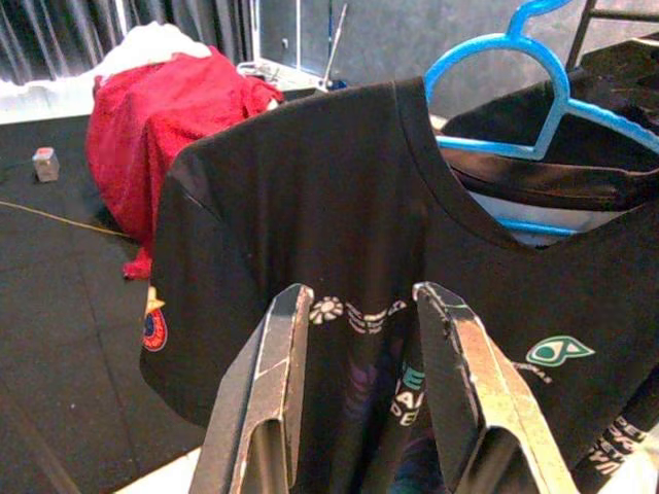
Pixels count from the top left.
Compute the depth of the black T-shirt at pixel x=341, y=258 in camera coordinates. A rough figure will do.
28cm.
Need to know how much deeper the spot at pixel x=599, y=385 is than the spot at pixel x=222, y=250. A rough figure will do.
6cm.
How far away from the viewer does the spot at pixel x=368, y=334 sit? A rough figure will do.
32cm.
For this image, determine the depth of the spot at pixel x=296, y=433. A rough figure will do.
8cm.
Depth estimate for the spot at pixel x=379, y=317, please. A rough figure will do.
31cm.
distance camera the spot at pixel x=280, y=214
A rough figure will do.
26cm.
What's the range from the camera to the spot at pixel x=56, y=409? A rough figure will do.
94cm.
